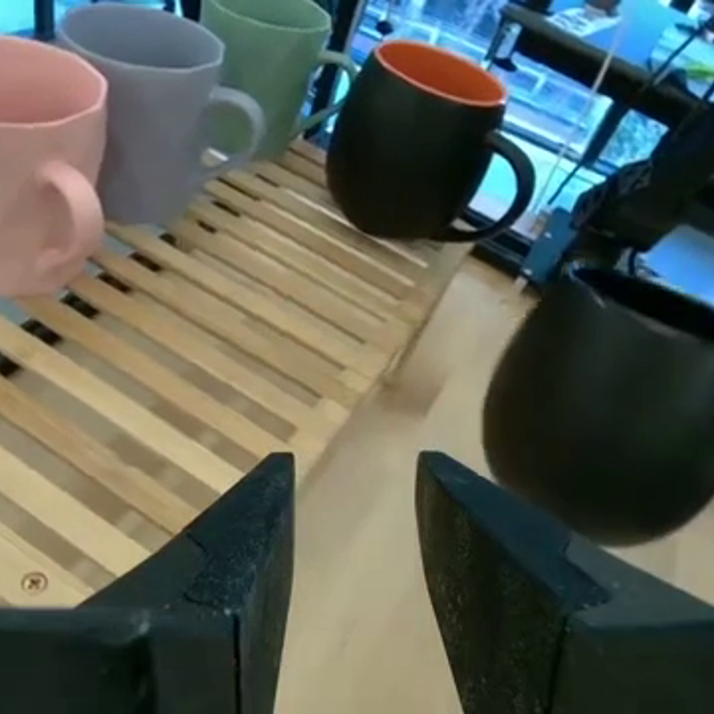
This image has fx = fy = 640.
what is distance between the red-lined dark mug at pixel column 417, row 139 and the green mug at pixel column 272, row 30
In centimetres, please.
11.9 centimetres.
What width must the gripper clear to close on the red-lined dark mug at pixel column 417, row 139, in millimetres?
110 millimetres.
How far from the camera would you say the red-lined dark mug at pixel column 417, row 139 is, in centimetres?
37.5 centimetres.
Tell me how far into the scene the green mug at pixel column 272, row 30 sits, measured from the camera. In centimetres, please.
40.1 centimetres.
